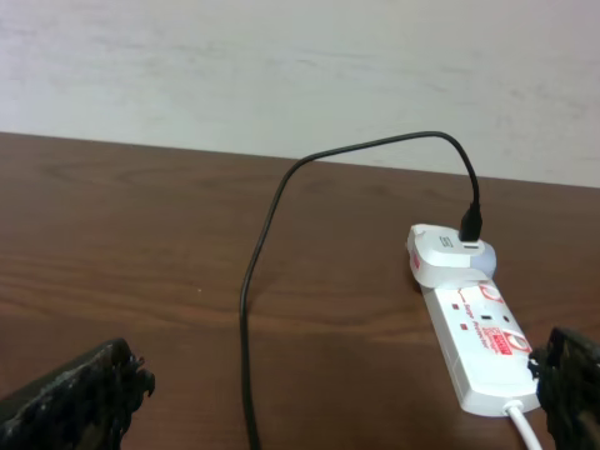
Query: What is the Euclidean distance between the spot at (x=454, y=60) and the spot at (x=386, y=130) (millimetres)? No need to be exact. Just the number.
Result: 128
Query: For the spot at (x=415, y=161) and the spot at (x=266, y=293), which is farther from the camera?
Result: spot at (x=415, y=161)
Query: Figure out the depth difference between the spot at (x=593, y=105) and the closer spot at (x=213, y=213)
(in millimetres) No need to be exact. Just the number.
Result: 79
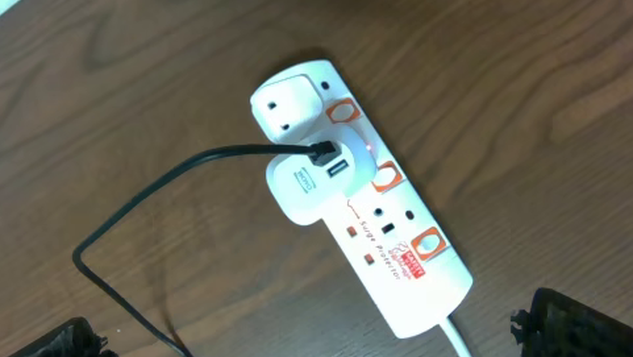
Query: What is the Euclidean distance between the spot at (x=334, y=344) and the spot at (x=15, y=128) (millimetres)? No need to be exact. Just the number.
Result: 336
Query: Figure out the depth difference between the spot at (x=15, y=128) and the closer spot at (x=334, y=344)
(in millimetres) No need to be exact. Just the number.
Result: 49
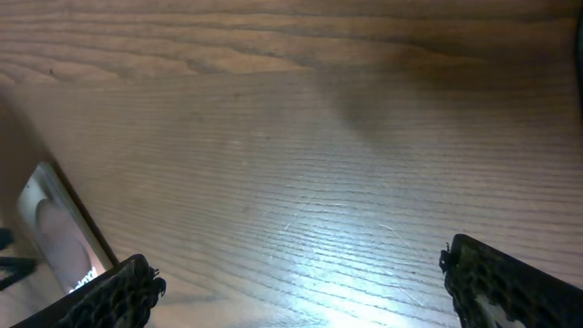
Query: What is the Euclidean distance between the spot at (x=521, y=210) and the spot at (x=447, y=203) (millimetres)? No need to be exact. Just the number.
Result: 37
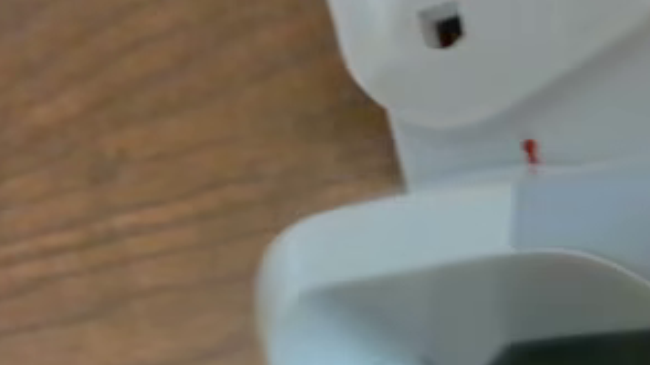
Query: What is the Euclidean distance between the spot at (x=613, y=85) and the spot at (x=609, y=244) (millimetres)? No need to be exact. Just the number.
Result: 33
